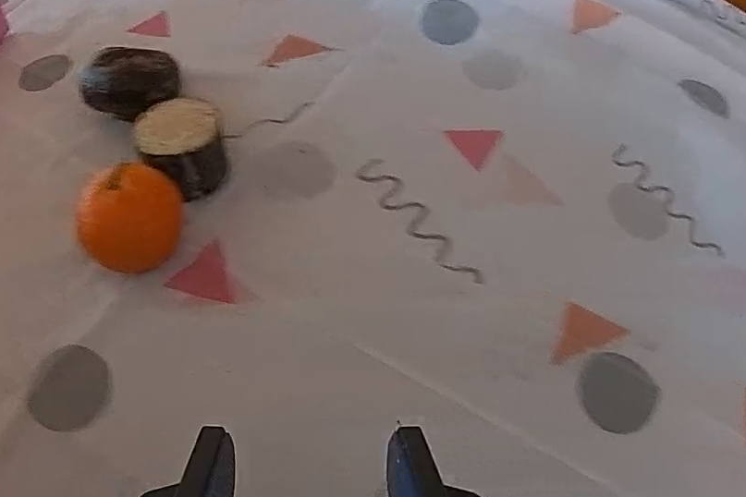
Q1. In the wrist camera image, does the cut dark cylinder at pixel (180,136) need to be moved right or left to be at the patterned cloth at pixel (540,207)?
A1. right

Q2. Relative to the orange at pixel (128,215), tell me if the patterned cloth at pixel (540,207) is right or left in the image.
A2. right

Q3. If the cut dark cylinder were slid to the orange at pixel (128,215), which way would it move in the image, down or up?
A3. down

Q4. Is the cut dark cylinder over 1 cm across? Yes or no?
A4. yes

